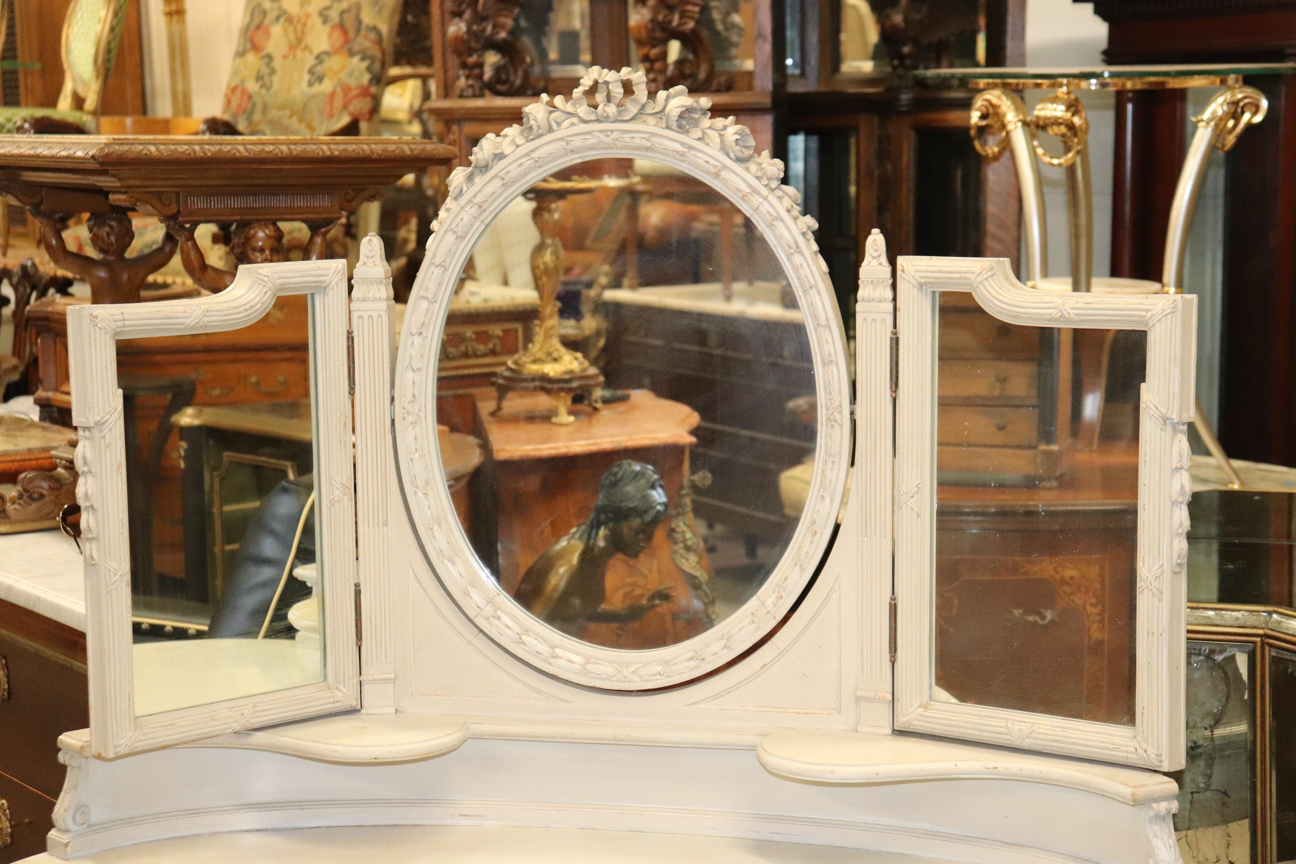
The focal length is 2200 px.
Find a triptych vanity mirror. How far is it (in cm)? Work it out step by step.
Position in the image: (652, 464)
Edges: (84, 456), (1181, 472)
Size in pixels = √((1181 - 84)² + (472 - 456)²) = 1097 px
Real size ≈ 114.0 cm
Distance = focal length × real size / size in pixels = 2200 × 114.0 / 1097 = 228.6 cm
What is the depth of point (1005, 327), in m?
2.172
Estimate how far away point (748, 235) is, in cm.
226.0
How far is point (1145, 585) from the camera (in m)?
2.136
